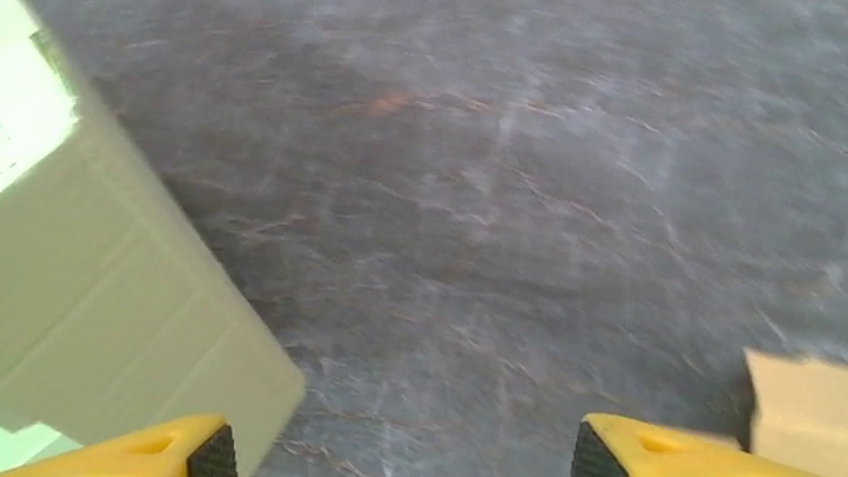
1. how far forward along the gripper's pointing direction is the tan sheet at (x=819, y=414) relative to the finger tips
About 56 millimetres along the axis.
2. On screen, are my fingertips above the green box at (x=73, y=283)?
No.
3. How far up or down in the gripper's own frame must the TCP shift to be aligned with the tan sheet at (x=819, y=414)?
The up/down move of the end effector in its own frame that lines it up with the tan sheet at (x=819, y=414) is 49 millimetres down.
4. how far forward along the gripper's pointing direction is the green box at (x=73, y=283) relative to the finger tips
About 27 millimetres along the axis.
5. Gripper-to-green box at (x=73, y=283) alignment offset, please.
Adjust 62 millimetres to the left and 12 millimetres up.
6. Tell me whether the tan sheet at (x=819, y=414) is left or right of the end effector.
Should be right.
